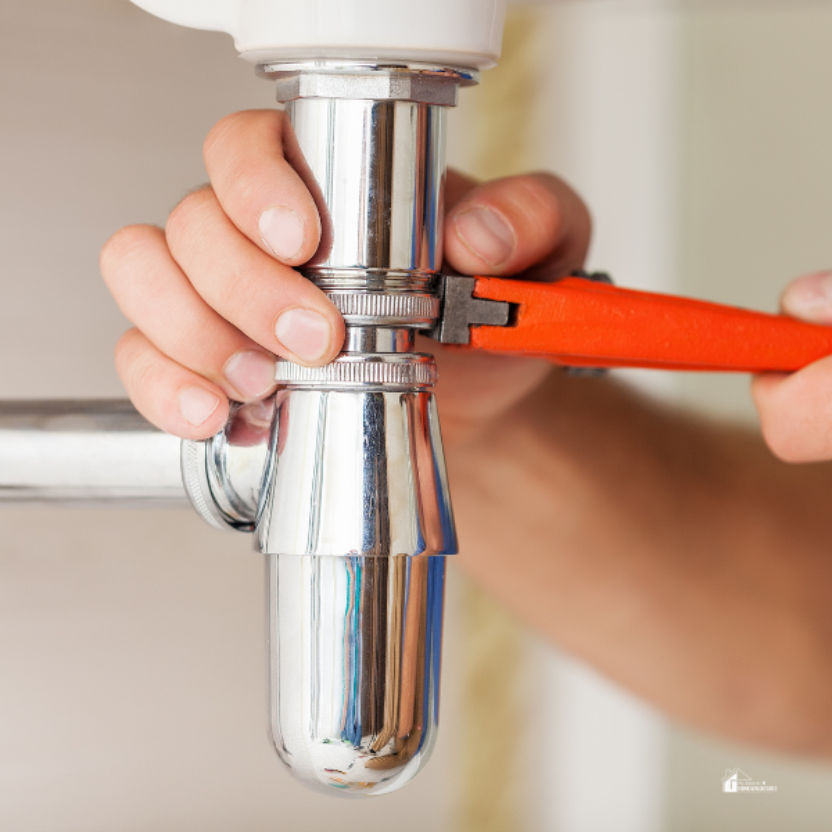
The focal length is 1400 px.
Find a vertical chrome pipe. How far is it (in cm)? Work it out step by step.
Position in the image: (361, 440)
Endpoints: (350, 795), (377, 68)
Size in the image = √((377 − 350)² + (795 − 68)²) = 728 px
Physical size ≈ 20.5 cm
Depth = focal length × physical size / size in the image = 1400 × 20.5 / 728 = 39.4 cm
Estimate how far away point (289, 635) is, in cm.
39.8
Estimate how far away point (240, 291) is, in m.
0.44
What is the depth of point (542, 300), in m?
0.42
